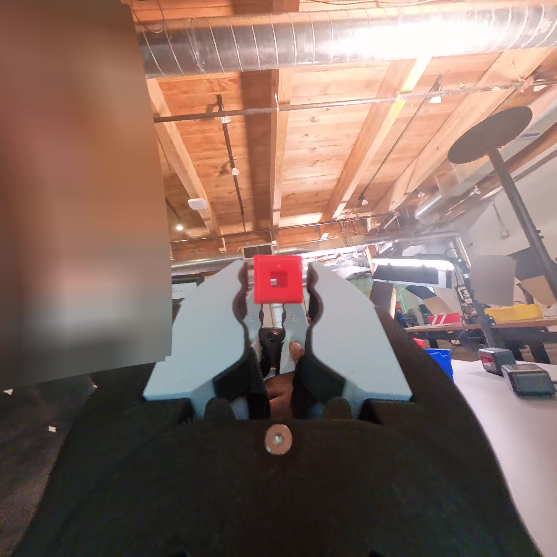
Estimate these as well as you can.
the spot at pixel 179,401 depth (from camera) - 6 centimetres
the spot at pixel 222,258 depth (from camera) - 491 centimetres
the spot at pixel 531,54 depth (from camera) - 224 centimetres
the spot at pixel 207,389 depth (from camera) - 6 centimetres
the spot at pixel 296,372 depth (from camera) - 21 centimetres
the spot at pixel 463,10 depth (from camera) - 150 centimetres
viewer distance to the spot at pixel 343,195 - 400 centimetres
